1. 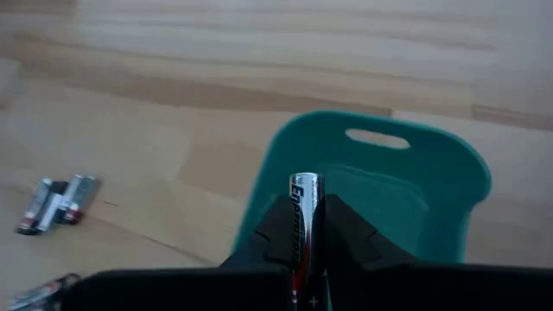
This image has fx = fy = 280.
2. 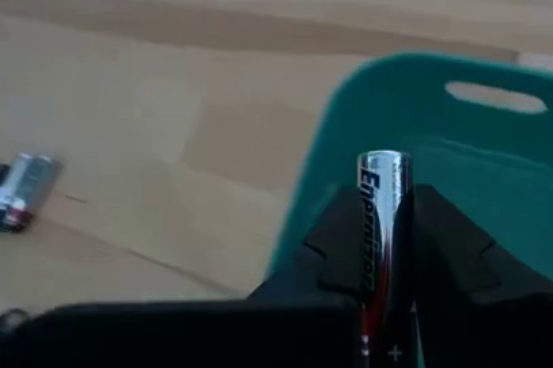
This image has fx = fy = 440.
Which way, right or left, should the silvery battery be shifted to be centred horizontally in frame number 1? right
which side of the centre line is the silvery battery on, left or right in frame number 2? left
